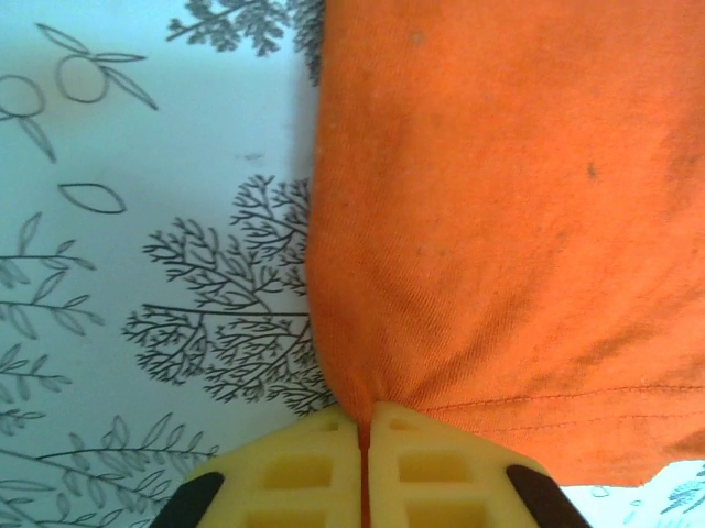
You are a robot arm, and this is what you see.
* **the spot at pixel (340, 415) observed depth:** 8.3 cm
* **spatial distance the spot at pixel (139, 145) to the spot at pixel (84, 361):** 3.9 cm
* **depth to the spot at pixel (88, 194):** 6.8 cm
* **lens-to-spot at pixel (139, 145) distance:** 6.8 cm
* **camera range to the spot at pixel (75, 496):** 8.1 cm
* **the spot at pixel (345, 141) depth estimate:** 7.6 cm
